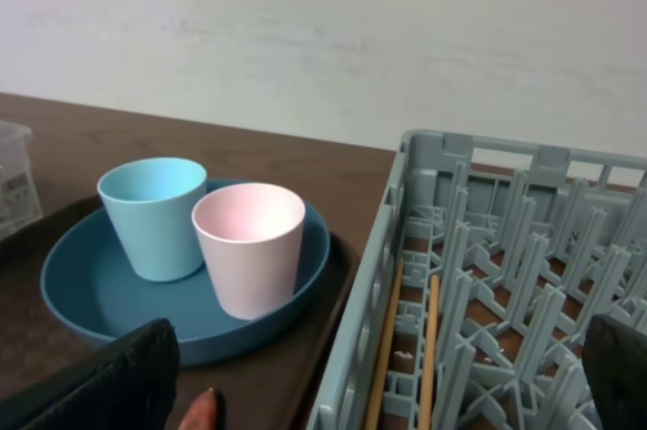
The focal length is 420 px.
Query: Need the left-right offset of the brown tray seen at 21,345 wrt the fingertips. Give it in centimetres. Leave out the unit. Use signs: + is left.
Result: 23.9
Query: Could you tell me how far to the left or right the blue plate seen at 101,299 is from the fingers, in centimetres? Leave out the unit. Positive means left.
Result: 20.4
Query: Camera distance of the brown tray seen at 21,345, in centimetres? Leave out the unit.
Result: 28.1
Query: Distance the end effector must still advance to draw even with the blue plate seen at 101,299, in centimetres? Leave out the unit.
Result: 18.0
